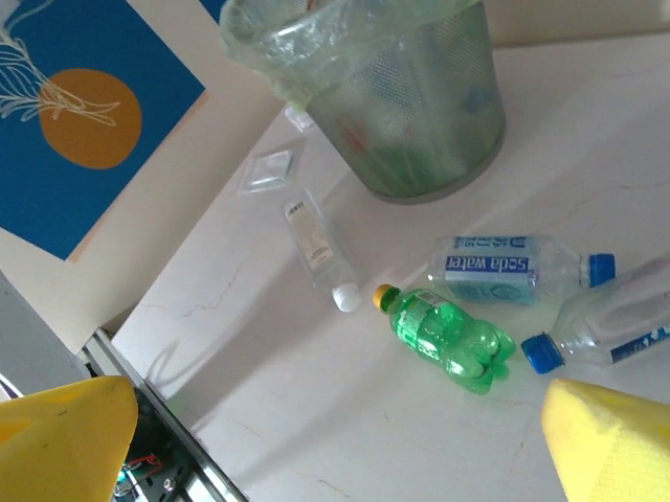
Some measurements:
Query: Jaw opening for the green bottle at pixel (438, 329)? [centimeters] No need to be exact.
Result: 6
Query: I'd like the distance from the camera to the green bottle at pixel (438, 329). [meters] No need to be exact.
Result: 0.37
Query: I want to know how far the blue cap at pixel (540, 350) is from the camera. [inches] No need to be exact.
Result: 13
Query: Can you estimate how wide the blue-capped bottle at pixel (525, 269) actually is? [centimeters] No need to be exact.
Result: 6
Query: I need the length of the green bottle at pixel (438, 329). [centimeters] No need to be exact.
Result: 16
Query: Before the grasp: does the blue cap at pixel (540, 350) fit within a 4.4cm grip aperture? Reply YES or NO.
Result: YES.
